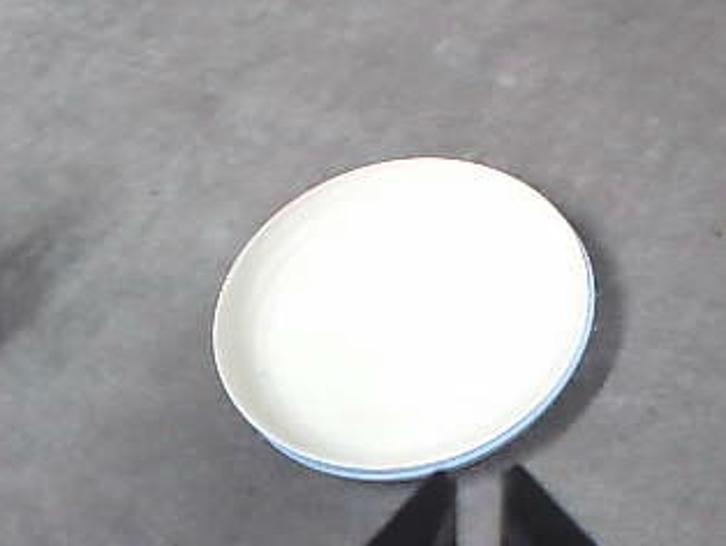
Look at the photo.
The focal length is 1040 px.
Operator: What's the range from the camera to the white plate at x=403, y=308? A rough figure will do. Reply in plain English.
Robot: The z-distance from the camera to the white plate at x=403, y=308 is 58 cm.
Operator: What depth would a depth sensor at the camera report for the spot at pixel x=593, y=200? A rough figure will do. Reply in plain English.
Robot: Along the camera's viewing axis, the spot at pixel x=593, y=200 is 60 cm out.
Operator: Determine the additional camera distance of the spot at pixel x=8, y=100 over the spot at pixel x=382, y=181. A rough figure will do. Reply in plain English.
Robot: The spot at pixel x=8, y=100 is farther from the camera than the spot at pixel x=382, y=181 by 20 cm.
Operator: Can you tell how far the spot at pixel x=255, y=170 is from the camera? A rough figure will do. Reply in plain English.
Robot: As far as I can tell, the spot at pixel x=255, y=170 is 70 cm from the camera.
Operator: How far from the camera would you say the spot at pixel x=31, y=146 is? A rough figure will do. Reply in plain English.
Robot: The estimated depth of the spot at pixel x=31, y=146 from the camera is 79 cm.
Operator: Give the depth of the spot at pixel x=89, y=466 relative to the camera. A rough figure will do. Reply in plain English.
Robot: The spot at pixel x=89, y=466 lies at roughly 59 cm from the camera.
Operator: If you stretched a string from the white plate at x=403, y=308 straight to the spot at pixel x=8, y=100, how long would it be? A rough figure will do. Reply in plain English.
Robot: Straight-line distance, the white plate at x=403, y=308 to the spot at pixel x=8, y=100: 42 cm.
Operator: Would the spot at pixel x=172, y=512 be more than 70 cm from the camera in this shot? Answer yes or no.
Robot: No.
